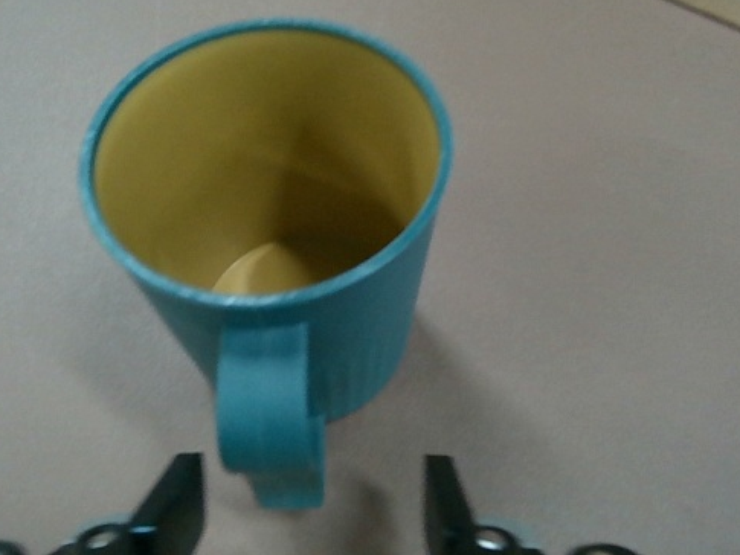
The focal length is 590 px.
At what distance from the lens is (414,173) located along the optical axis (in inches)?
6.26

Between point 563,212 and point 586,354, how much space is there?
0.063m

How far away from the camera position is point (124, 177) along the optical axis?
138 millimetres

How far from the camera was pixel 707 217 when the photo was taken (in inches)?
9.60

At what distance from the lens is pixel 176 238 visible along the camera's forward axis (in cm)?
17.8

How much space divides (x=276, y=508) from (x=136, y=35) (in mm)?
248

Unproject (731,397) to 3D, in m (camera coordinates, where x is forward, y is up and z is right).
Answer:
(0.204, -0.041, 0.123)

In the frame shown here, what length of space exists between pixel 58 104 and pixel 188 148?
0.497 ft

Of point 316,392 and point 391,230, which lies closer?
point 316,392

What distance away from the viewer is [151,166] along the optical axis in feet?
0.496

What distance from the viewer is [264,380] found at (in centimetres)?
11.2

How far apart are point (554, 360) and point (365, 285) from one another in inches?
4.64

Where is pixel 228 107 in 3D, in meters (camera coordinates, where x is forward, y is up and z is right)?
(0.161, 0.047, -0.039)

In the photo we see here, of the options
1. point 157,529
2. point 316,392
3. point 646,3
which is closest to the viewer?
point 157,529

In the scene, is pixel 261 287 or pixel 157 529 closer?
pixel 157 529

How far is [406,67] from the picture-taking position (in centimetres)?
14.0

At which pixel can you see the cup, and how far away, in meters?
(266,206), 0.210 meters

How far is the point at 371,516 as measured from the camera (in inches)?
7.19
